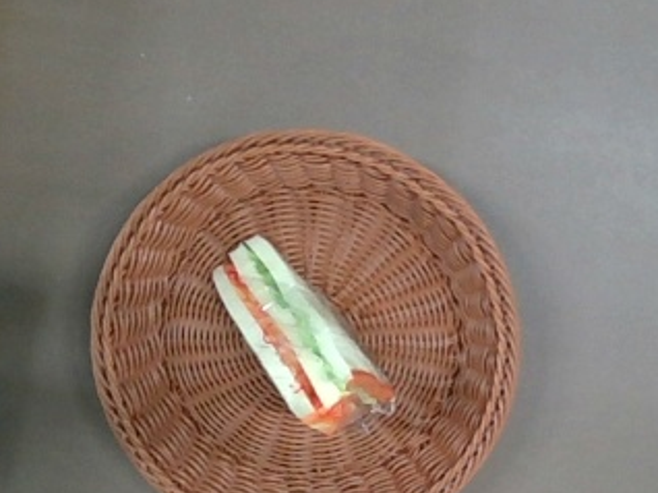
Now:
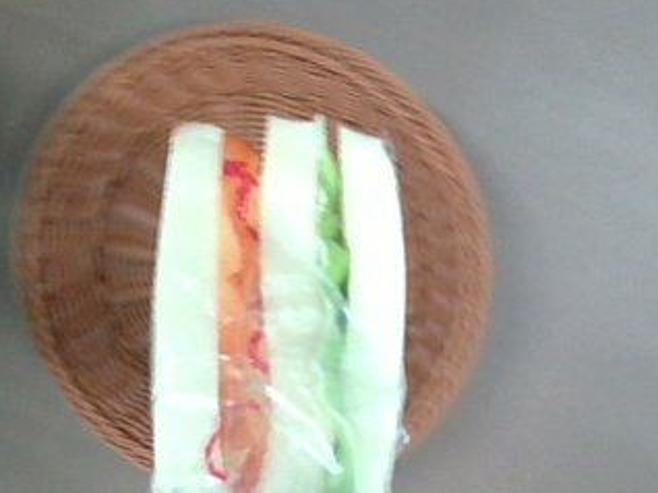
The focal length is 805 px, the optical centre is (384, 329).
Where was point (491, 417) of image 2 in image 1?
[547, 416]
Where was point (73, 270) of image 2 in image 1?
[149, 388]
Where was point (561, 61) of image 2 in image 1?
[521, 93]
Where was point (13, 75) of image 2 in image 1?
[53, 235]
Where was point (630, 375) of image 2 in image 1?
out of view
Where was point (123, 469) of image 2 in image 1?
out of view
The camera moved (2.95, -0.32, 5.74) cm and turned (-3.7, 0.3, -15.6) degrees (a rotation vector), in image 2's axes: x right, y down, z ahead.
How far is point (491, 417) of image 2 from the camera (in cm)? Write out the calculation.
Same point in image 1: (547, 416)
Lens distortion: small
Without the rotation = (547, 416) rotated by (3.7, -0.3, 15.6) degrees = (519, 404)
Disparity in x = 519 - 491 = 28 px
Pixels from centre = 519 - 384 = 135 px
Depth = (focal length * move right - pixels from centre * move ahead) / disparity = (805 * 2.95 - 135 * 5.74) / 28 = (2374.75 - 774.9) / 28 = 1599.85 / 28 = 57.1 cm
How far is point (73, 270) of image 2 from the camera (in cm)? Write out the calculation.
Same point in image 1: (149, 388)
Lens distortion: small
Without the rotation = (149, 388) rotated by (3.7, -0.3, 15.6) degrees = (144, 271)
Disparity in x = 144 - 73 = 71 px
Pixels from centre = 144 - 384 = -240 px
Depth = (focal length * move right - pixels from centre * move ahead) / disparity = (805 * 2.95 - (-240) * 5.74) / 71 = (2374.75 - (-1377.6)) / 71 = 3752.35 / 71 = 52.9 cm
